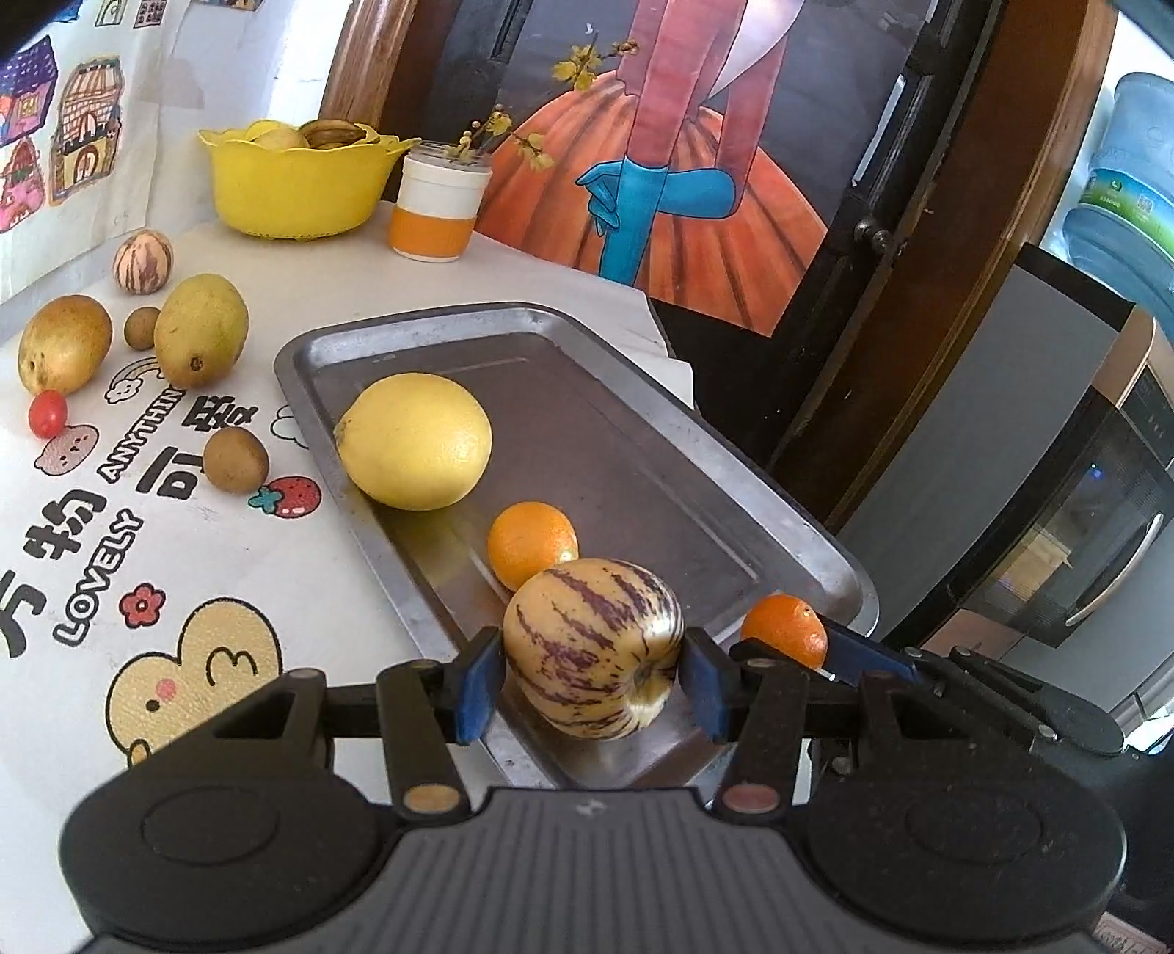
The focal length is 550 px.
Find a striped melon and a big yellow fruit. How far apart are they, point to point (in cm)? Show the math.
Striped melon: pixel (593, 630), depth ≈ 12.7 cm
Big yellow fruit: pixel (413, 442), depth ≈ 18.6 cm
Difference in the image plane ≈ 8.3 cm
Depth difference = 18.6 − 12.7 = 5.9 cm
Distance = √(difference in the image plane² + depth difference²) = √(8.3² + 5.9²) = 10.2 cm
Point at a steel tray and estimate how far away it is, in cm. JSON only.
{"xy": [588, 435], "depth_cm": 29.3}
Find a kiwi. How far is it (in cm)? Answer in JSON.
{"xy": [234, 455], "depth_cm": 17.5}
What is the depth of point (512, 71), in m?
0.578
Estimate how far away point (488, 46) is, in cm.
54.6
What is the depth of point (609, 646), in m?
0.126
